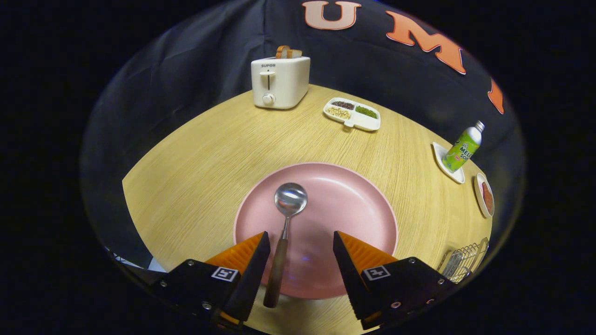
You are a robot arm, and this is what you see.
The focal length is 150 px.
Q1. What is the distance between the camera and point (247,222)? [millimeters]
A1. Approximately 177 millimeters

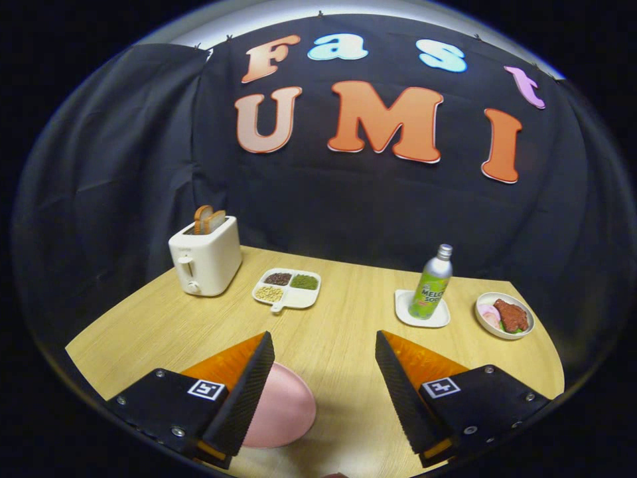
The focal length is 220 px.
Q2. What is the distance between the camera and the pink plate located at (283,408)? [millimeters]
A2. Approximately 225 millimeters

